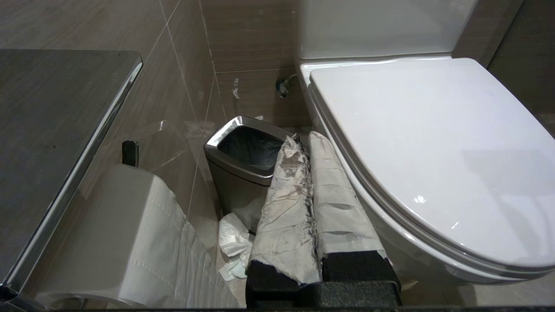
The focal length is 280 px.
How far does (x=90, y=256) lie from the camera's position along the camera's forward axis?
0.192m

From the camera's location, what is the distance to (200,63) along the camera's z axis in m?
0.845

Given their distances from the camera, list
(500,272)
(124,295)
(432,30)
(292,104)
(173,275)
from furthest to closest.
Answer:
(292,104), (432,30), (500,272), (173,275), (124,295)

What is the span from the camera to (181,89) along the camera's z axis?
612 mm

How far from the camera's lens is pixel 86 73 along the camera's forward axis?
0.184 m

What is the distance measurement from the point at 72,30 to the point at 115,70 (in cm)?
15.2

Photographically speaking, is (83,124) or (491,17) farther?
(491,17)

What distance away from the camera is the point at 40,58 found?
0.633ft

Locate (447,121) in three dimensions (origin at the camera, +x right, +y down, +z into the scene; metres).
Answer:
(0.312, -0.072, 0.532)

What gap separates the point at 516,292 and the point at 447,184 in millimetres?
497

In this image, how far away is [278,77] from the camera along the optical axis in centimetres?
106.4

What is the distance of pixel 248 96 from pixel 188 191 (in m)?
0.632

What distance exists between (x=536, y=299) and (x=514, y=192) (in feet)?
1.542

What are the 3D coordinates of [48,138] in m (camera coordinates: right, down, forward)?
(-0.116, -0.010, 0.142)

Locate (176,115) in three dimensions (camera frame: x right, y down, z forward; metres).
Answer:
(-0.203, -0.086, 0.562)

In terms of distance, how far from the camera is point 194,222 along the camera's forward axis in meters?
0.596

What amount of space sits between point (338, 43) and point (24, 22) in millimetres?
617

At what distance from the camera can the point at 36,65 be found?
18.7 centimetres

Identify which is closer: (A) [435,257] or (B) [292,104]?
(A) [435,257]

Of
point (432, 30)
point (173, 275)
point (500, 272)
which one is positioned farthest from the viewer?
point (432, 30)

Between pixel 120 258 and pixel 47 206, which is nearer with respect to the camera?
pixel 47 206

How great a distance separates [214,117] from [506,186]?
0.795 m

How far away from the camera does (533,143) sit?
486 millimetres
